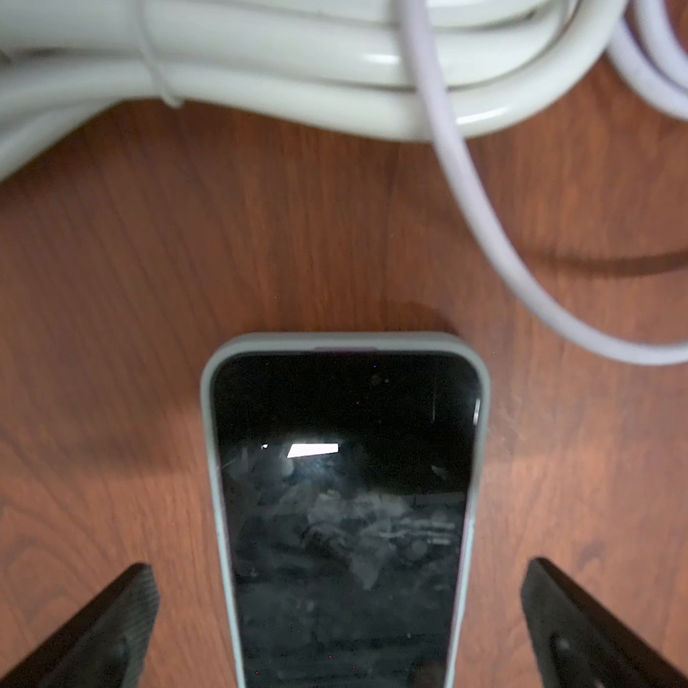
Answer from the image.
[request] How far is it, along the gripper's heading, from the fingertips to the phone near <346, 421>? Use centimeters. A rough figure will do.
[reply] Roughly 2 centimeters ahead of the tips.
